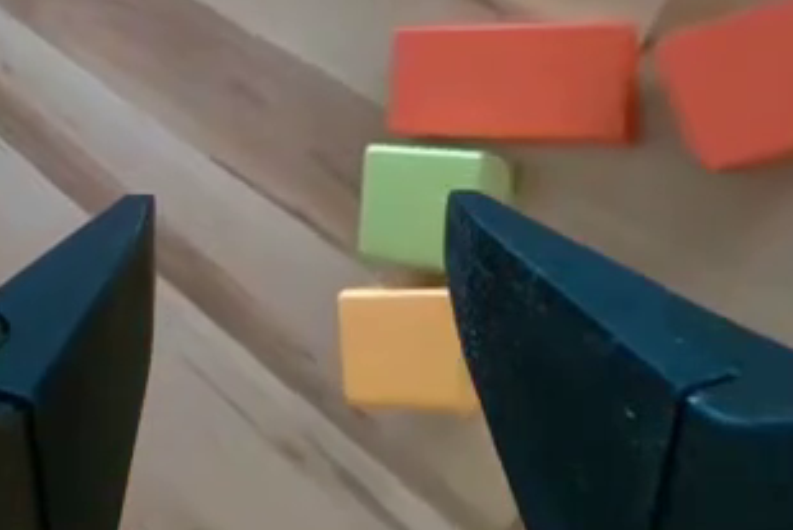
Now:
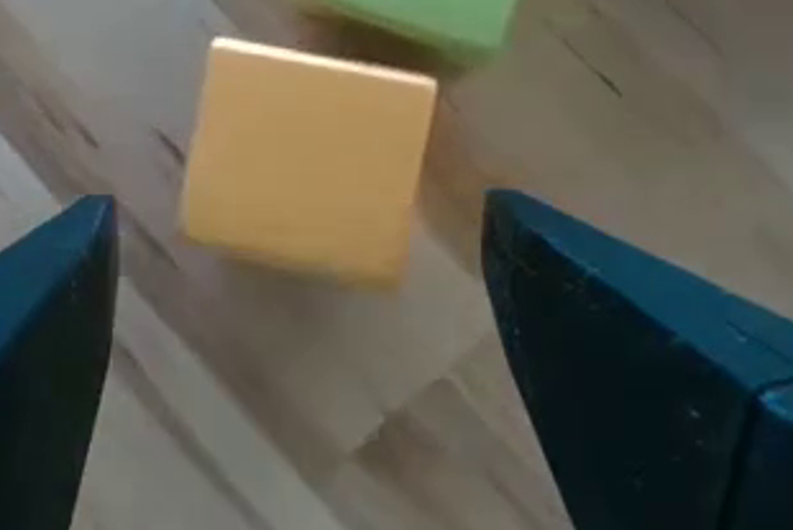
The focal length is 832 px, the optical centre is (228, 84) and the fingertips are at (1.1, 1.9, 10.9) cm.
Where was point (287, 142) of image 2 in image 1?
[388, 338]
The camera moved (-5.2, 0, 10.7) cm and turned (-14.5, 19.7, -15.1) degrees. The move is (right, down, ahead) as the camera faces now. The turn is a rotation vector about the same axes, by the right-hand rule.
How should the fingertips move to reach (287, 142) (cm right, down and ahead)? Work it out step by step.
Match in image 1: (388, 338)
Lens distortion: small
With the camera's turn undone = (388, 338) rotated by (14.5, -19.7, 15.1) degrees = (58, 115)
Parallax in x = 58 − 287 = -229 px
Pixels from centre = 58 − 228 = -170 px
Depth = (focal length × move right − pixels from centre × move ahead) ÷ parallax = (832 × (-5.2) − (-170) × 10.7) ÷ (-229) = (-4326.4 − (-1819)) ÷ (-229) = -2507.4 ÷ (-229) = 10.9 cm
Right of the camera = (x − centre x) × depth ÷ focal length = (287 − 228) × 10.9 ÷ 832 = 0.8 cm
Down from the camera = (y − centre y) × depth ÷ focal length = (142 − 84) × 10.9 ÷ 832 = 0.8 cm
Offset = (right, down, depth) − fingertips = (0.8, 0.8, 10.9) − (1.1, 1.9, 10.9) = (-0.3, -1.1, 0.0) cm
Between the fingers? yes
